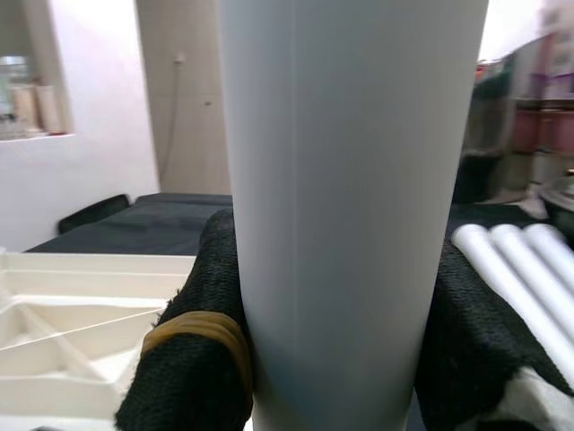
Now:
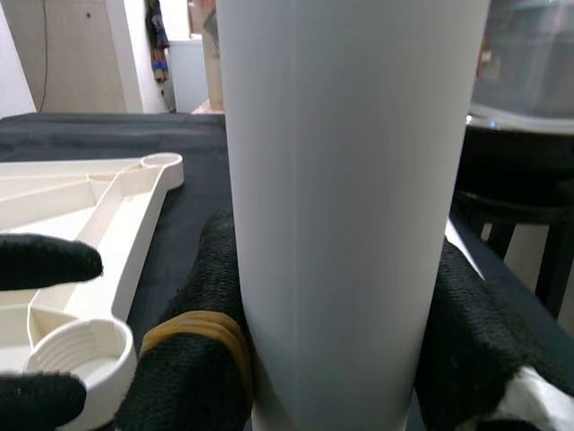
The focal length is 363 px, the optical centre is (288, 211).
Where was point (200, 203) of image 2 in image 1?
hidden
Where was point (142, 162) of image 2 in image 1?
hidden
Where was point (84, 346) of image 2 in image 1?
out of view
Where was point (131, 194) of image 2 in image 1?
hidden
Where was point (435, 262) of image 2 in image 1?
on the gripper
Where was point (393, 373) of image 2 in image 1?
on the gripper
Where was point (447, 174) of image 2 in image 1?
moved
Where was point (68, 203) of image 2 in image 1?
hidden
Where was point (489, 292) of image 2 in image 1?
on the gripper
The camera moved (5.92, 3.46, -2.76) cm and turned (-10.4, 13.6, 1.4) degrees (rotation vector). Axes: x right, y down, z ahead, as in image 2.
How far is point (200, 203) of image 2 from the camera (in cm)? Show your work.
Match in image 1: hidden, so can't triangulate
Estimated depth ≈ 42.4 cm
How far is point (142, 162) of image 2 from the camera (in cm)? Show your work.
Match in image 1: hidden, so can't triangulate
Estimated depth ≈ 46.6 cm
